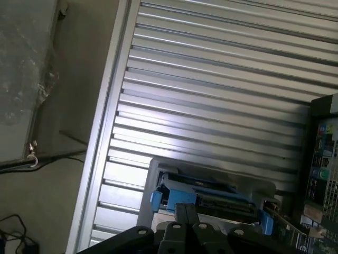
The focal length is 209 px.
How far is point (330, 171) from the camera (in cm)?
29.5
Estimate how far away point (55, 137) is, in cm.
121.3
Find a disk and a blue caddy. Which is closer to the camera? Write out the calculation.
Disk: at (211, 191), depth ≈ 23.4 cm
Blue caddy: at (157, 199), depth ≈ 19.1 cm
Compare the depths: 19.1 < 23.4
Closer to the camera: blue caddy
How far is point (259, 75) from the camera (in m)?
0.360
